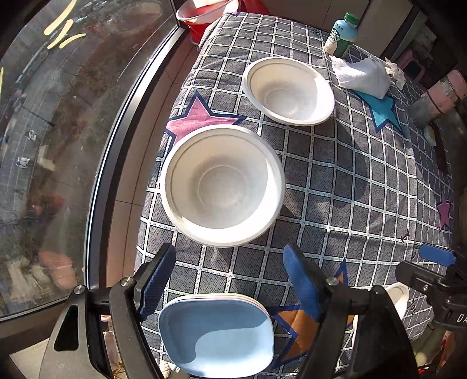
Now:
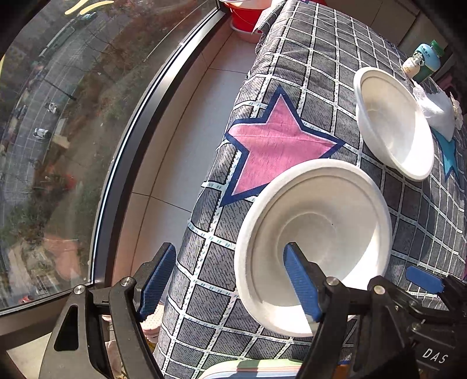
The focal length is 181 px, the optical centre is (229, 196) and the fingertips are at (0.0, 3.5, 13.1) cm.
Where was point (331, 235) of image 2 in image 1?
[240, 179]
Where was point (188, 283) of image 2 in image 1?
[146, 226]
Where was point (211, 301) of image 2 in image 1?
[160, 237]
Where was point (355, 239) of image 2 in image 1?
[258, 179]
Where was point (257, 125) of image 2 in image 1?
[181, 119]
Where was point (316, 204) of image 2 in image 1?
[221, 158]
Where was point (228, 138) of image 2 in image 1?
[165, 130]
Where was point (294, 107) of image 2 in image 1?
[205, 102]
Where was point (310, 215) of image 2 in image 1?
[220, 168]
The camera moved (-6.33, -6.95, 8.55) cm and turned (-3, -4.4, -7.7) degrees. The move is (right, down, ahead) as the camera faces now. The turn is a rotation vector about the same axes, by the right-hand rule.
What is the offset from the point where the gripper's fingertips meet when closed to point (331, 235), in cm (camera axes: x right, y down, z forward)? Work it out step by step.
In image 1: (240, 179)
Lens distortion: too large to triangulate
Depth by eye ≈ 15.2 cm
Right of the camera ≈ 9.9 cm
Down from the camera ≈ 3.8 cm
Offset = (right, down, depth) − fingertips = (9.9, 3.8, 15.2) − (0.0, 3.5, 13.1) = (9.9, 0.3, 2.1) cm
Would closing now pinch that exact spot? no
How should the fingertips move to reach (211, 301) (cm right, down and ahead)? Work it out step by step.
In image 1: (160, 237)
Lens distortion: too large to triangulate
Depth by eye ≈ 15.9 cm
Right of the camera ≈ -1.8 cm
Down from the camera ≈ 10.6 cm
Offset = (right, down, depth) − fingertips = (-1.8, 10.6, 15.9) − (0.0, 3.5, 13.1) = (-1.8, 7.1, 2.8) cm
Would closing now pinch that exact spot? no
